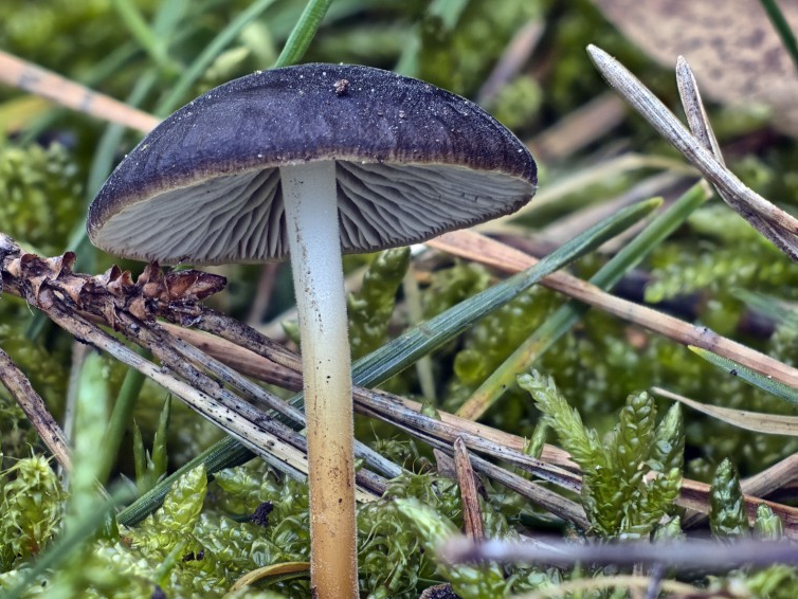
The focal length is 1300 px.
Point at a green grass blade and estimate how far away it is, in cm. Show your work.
Position in the image: (414, 343)
Opposite edges: (118, 516), (659, 203)
Size in the image = √((659 - 118)² + (516 - 203)²) = 625 px
Real size ≈ 3.5 cm
Depth = focal length · real size / size in the image = 1300 · 3.5 / 625 = 7.3 cm
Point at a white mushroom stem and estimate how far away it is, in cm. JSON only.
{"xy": [326, 394], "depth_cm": 6.5}
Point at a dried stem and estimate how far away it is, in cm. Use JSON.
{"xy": [22, 396], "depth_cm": 7.0}
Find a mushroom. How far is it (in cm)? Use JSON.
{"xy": [315, 213], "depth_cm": 6.5}
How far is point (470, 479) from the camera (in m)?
0.067
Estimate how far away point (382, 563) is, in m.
0.066
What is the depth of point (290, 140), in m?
0.057
